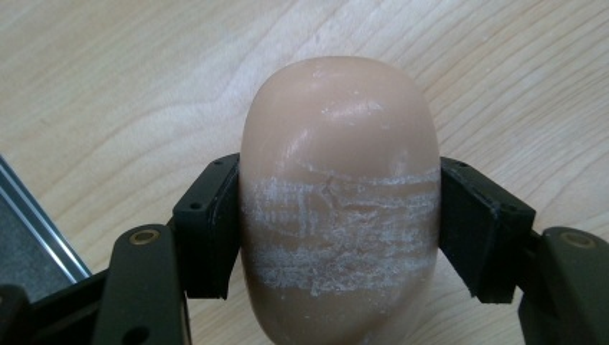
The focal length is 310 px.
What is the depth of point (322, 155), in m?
0.07
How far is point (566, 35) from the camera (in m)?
0.12
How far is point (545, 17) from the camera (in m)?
0.12
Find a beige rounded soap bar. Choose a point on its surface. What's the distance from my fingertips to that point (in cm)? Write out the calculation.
Where the fingertips would meet: at (331, 193), depth ≈ 11.4 cm
Beige rounded soap bar: at (339, 177), depth ≈ 6.8 cm
Ahead = object depth - fingertip depth = 6.8 - 11.4 = -4.6 cm
Right of the fingertips ≈ -0.2 cm
Down from the fingertips ≈ -0.6 cm
Straight-line distance = √(ahead² + right² + down²) = √((-4.6)² + (-0.2)² + (-0.6)²) = 4.6 cm
